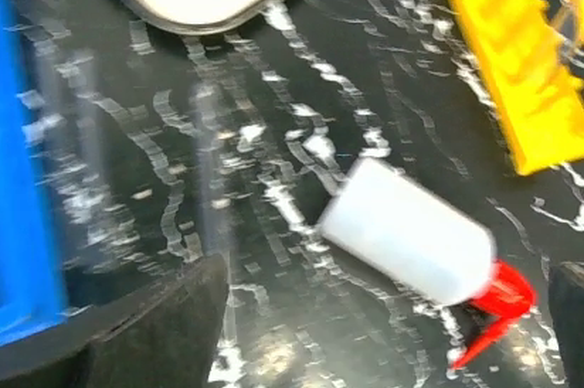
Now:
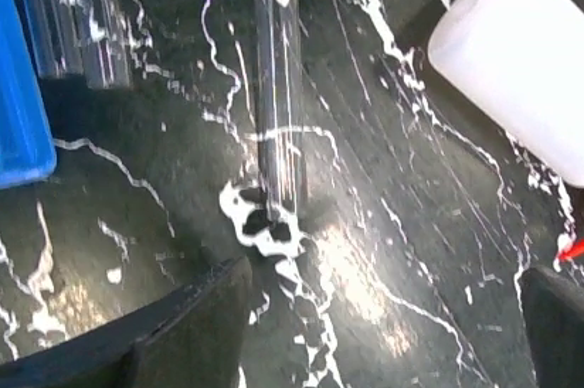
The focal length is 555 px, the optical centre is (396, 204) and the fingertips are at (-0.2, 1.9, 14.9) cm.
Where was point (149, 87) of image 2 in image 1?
[125, 270]
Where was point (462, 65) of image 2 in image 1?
[346, 228]
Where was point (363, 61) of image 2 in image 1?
[275, 238]
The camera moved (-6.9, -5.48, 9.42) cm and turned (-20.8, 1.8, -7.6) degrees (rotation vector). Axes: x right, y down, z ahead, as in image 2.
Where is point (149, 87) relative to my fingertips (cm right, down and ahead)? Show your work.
Same point in image 1: (125, 270)
Lens distortion: small
With the camera's turn undone = (125, 270) rotated by (20.8, -1.8, 7.6) degrees = (100, 25)
Parallax in y = 25 - 87 = -62 px
Pixels from centre = 25 - 204 = -179 px
Depth = (focal length * move down - pixels from centre * move ahead) / parallax = (555 * (-5.48) - (-179) * 9.42) / (-62) = (-3041.4 - (-1686.18)) / (-62) = -1355.22 / (-62) = 21.9 cm
Right of the camera = (x - centre x) * depth / focal length = (149 - 396) * 21.9 / 555 = -9.7 cm
Down from the camera = (y - centre y) * depth / focal length = (87 - 204) * 21.9 / 555 = -4.6 cm
Offset = (right, down, depth) - fingertips = (-9.7, -4.6, 21.9) - (-0.2, 1.9, 14.9) = (-9.5, -6.5, 7.0) cm
Between the fingers? no
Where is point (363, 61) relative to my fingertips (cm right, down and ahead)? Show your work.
Same point in image 1: (275, 238)
Lens distortion: small
With the camera's turn undone = (275, 238) rotated by (20.8, -1.8, 7.6) degrees = (260, 12)
Parallax in x = 260 - 363 = -103 px
Pixels from centre = 260 - 396 = -136 px
Depth = (focal length * move right - pixels from centre * move ahead) / parallax = (555 * (-6.9) - (-136) * 9.42) / (-103) = (-3829.5 - (-1281.12)) / (-103) = -2548.38 / (-103) = 24.7 cm
Right of the camera = (x - centre x) * depth / focal length = (363 - 396) * 24.7 / 555 = -1.5 cm
Down from the camera = (y - centre y) * depth / focal length = (61 - 204) * 24.7 / 555 = -6.4 cm
Offset = (right, down, depth) - fingertips = (-1.5, -6.4, 24.7) - (-0.2, 1.9, 14.9) = (-1.3, -8.3, 9.8) cm
Between the fingers? no
